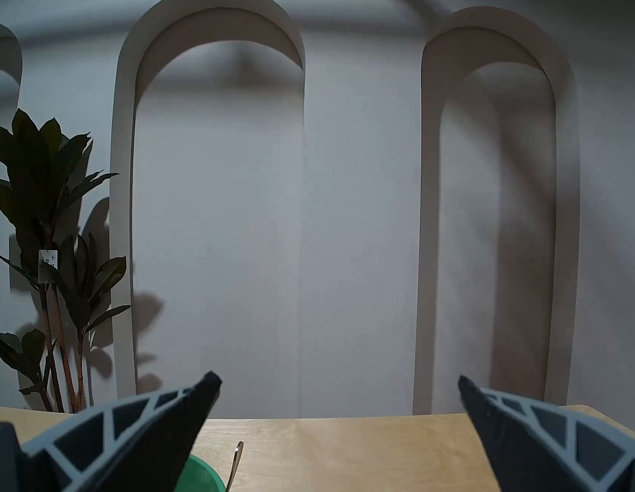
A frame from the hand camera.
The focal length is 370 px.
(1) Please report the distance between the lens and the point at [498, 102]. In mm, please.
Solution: About 1772 millimeters.
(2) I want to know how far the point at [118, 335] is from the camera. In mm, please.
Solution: About 1515 millimeters.
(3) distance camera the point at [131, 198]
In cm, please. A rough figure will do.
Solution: About 167 centimeters.
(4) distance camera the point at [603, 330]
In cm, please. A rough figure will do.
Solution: About 154 centimeters.
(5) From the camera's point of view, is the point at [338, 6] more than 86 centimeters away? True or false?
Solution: True.
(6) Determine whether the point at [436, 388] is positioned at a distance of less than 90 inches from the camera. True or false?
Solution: True.
